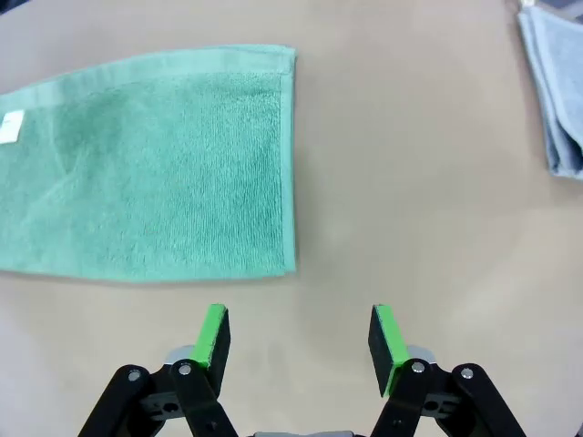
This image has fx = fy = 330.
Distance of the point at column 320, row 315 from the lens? About 10 inches from the camera.
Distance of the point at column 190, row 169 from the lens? About 9 inches from the camera.
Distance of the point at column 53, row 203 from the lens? About 9 inches from the camera.
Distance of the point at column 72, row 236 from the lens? About 9 inches from the camera.
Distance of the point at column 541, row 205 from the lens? About 9 inches from the camera.
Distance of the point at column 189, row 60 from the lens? About 9 inches from the camera.
